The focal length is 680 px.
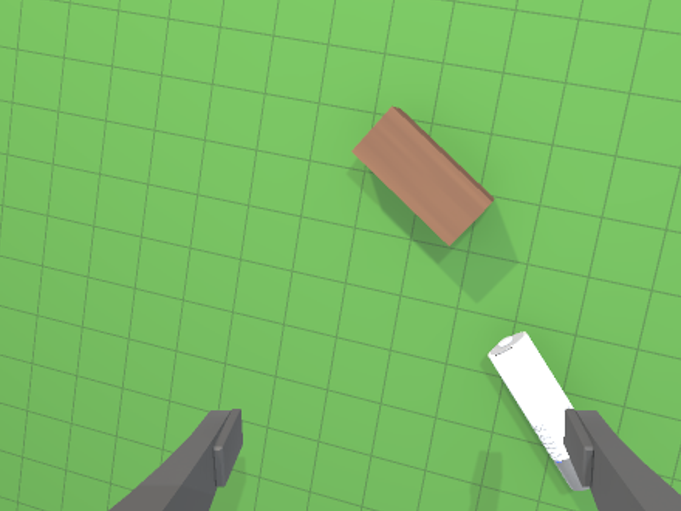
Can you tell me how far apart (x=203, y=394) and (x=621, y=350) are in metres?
0.148

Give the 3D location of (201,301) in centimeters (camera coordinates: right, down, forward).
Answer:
(-5.0, 1.6, 25.1)

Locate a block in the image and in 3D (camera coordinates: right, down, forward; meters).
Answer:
(423, 175), at (0.026, -0.025, 0.207)

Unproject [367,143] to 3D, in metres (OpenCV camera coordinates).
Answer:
(0.008, -0.035, 0.210)

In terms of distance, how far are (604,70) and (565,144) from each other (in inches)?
1.00

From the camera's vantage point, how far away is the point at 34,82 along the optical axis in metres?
0.255

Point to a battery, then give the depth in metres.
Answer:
[536, 397], 0.208 metres

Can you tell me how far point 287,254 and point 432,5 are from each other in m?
0.097

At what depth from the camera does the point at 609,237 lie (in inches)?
8.17

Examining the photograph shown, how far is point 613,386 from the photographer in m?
0.215

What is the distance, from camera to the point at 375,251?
230 mm

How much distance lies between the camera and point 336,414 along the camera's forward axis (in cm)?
24.3

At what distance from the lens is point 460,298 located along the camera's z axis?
22.4cm

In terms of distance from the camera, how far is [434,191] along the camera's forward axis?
20.6cm

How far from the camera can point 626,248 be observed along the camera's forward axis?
207 millimetres

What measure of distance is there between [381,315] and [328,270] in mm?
24
